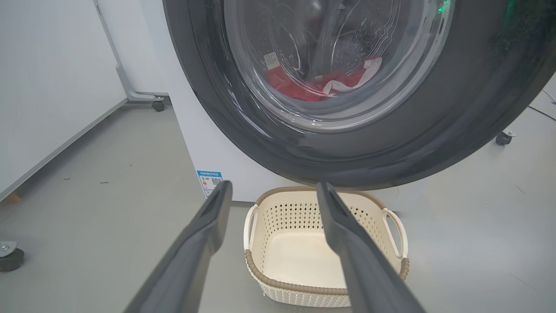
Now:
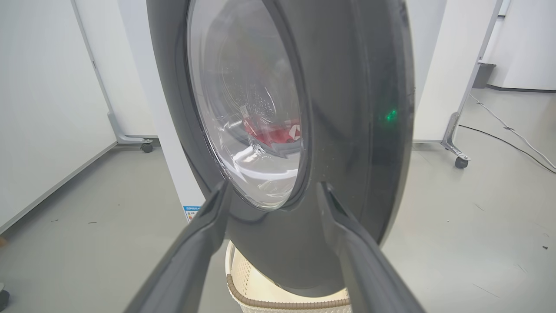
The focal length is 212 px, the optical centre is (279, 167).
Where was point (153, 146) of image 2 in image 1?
[165, 104]
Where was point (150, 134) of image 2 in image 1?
[161, 91]
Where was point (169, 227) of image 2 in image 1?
[182, 191]
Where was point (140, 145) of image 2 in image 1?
[151, 103]
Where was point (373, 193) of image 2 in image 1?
moved
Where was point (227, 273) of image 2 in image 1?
[246, 248]
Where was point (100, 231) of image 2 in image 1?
[112, 191]
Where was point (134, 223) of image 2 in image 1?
[146, 184]
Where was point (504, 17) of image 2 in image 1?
out of view
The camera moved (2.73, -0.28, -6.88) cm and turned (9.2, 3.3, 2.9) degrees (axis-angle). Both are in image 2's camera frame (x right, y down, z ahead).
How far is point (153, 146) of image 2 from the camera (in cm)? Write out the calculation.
Match in image 1: (165, 104)
Lens distortion: small
With the camera's turn undone = (165, 104) rotated by (-9.2, -3.3, -2.9) degrees = (151, 144)
Parallax in x = 151 - 153 = -2 px, too small to triangulate
Estimated depth ≈ 121.8 cm
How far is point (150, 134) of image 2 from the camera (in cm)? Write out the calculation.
Match in image 1: (161, 91)
Lens distortion: small
With the camera's turn undone = (161, 91) rotated by (-9.2, -3.3, -2.9) degrees = (147, 132)
Parallax in x = 147 - 150 = -3 px, too small to triangulate
Estimated depth ≈ 115.1 cm
